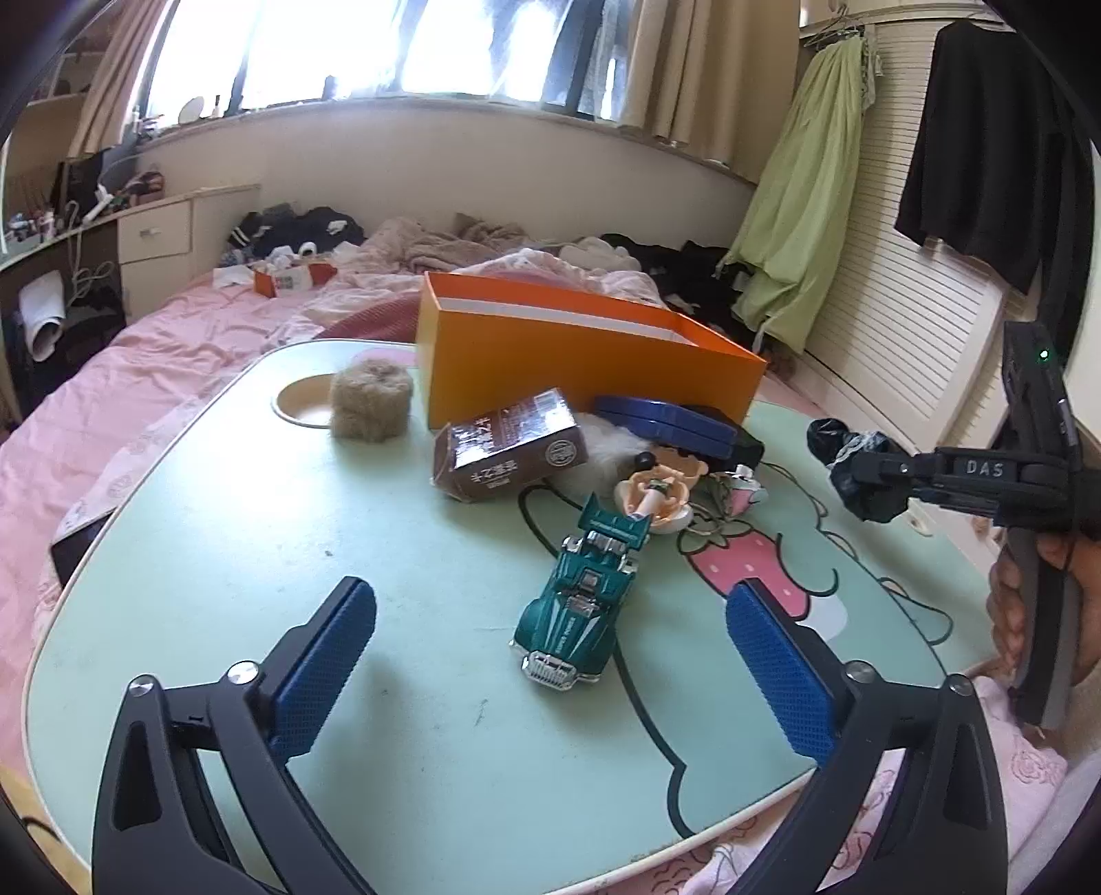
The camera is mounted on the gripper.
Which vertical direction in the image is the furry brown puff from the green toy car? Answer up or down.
up
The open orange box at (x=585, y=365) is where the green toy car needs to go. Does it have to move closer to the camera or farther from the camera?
farther
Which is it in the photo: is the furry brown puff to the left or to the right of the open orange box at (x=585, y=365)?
left
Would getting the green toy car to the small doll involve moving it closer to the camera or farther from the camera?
farther
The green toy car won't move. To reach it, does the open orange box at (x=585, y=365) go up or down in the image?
down
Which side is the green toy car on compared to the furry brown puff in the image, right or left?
right
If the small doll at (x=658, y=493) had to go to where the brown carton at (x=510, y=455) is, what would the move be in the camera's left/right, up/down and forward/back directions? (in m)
left: 0.062, up: 0.016, back: 0.006
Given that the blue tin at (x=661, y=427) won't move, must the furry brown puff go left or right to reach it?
right
